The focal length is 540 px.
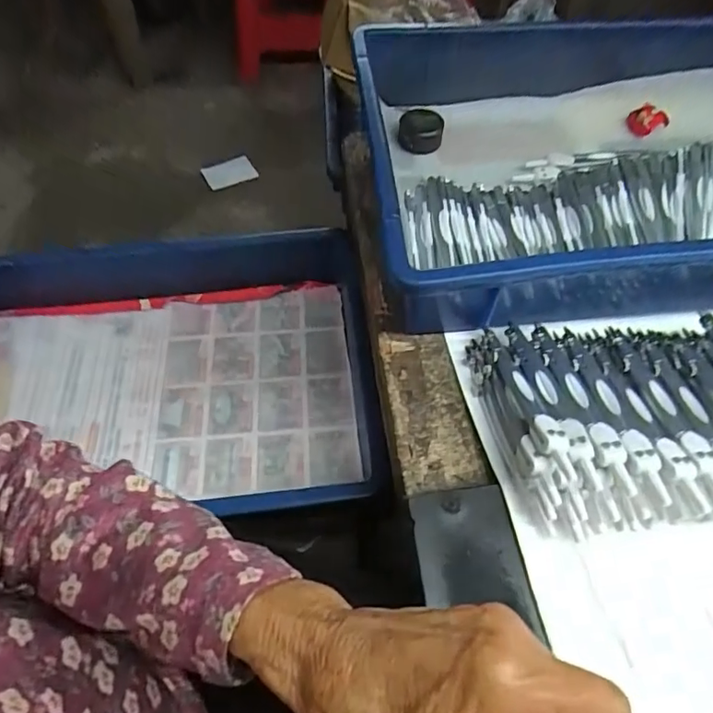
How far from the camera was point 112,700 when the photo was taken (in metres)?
0.24

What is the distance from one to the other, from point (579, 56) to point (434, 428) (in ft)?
1.52

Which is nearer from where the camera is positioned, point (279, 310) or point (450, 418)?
point (450, 418)

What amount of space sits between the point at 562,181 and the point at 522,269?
0.14 m

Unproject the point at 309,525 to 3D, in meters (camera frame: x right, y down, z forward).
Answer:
(-0.035, 0.129, 0.411)

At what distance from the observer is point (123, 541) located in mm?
235

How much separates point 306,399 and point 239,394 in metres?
0.07

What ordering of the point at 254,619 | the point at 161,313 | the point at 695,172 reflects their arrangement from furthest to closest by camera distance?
the point at 161,313, the point at 695,172, the point at 254,619

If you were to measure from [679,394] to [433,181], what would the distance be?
0.721 ft

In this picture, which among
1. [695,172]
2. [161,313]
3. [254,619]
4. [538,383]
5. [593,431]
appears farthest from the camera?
[161,313]

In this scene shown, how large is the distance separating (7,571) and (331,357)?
0.36m

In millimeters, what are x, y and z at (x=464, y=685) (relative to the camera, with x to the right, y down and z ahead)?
(32, 98, 161)

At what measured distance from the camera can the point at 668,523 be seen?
300mm

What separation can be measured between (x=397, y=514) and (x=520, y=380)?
0.489 feet

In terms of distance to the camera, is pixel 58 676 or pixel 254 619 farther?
pixel 58 676

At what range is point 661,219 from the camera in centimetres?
38.2

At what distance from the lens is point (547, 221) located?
39.7cm

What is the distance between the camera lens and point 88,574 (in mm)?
232

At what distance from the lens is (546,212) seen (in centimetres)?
40.0

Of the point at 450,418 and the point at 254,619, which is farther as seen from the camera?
the point at 450,418

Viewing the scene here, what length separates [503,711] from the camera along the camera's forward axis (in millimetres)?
157

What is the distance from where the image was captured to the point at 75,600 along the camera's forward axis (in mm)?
232

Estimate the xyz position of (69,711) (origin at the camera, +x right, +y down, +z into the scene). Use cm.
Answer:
(-11.6, 14.3, 21.7)
